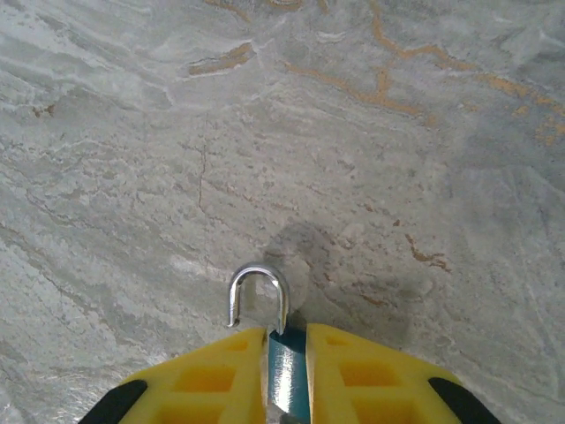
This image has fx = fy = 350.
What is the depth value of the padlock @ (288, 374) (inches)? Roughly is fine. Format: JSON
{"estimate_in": 4}
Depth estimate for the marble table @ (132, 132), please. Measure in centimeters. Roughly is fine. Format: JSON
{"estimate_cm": 13}
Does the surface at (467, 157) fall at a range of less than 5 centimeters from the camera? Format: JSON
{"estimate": false}
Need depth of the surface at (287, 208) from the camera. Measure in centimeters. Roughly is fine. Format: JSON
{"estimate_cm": 11}
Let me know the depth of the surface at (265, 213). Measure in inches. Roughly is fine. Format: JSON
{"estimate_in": 5}
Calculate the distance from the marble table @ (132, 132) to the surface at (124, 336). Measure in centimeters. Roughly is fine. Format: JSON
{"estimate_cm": 8}
